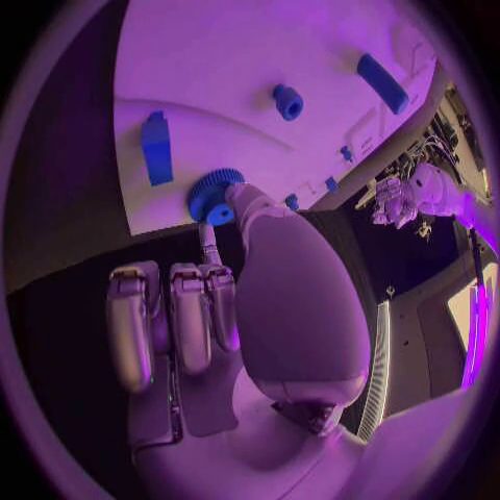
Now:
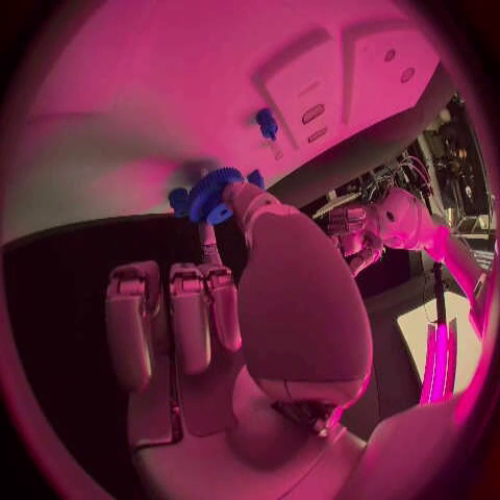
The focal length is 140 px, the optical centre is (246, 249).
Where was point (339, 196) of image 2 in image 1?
[379, 180]
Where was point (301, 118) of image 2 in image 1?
[360, 146]
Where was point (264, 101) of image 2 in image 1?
[345, 143]
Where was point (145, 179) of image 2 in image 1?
[283, 187]
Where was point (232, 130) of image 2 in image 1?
[329, 158]
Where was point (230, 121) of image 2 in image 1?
[330, 154]
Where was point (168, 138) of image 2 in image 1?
[306, 165]
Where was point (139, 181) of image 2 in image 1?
[280, 189]
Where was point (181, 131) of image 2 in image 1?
[312, 162]
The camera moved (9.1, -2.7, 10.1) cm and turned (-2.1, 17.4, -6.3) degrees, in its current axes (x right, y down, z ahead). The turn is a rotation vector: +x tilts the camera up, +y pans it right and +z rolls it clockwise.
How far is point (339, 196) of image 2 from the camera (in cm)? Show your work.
In image 1: (379, 180)
Lens distortion: too large to triangulate
Estimated depth: about 128.2 cm
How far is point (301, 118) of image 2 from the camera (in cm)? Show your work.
In image 1: (360, 146)
Lens distortion: too large to triangulate
Estimated depth: about 9.6 cm
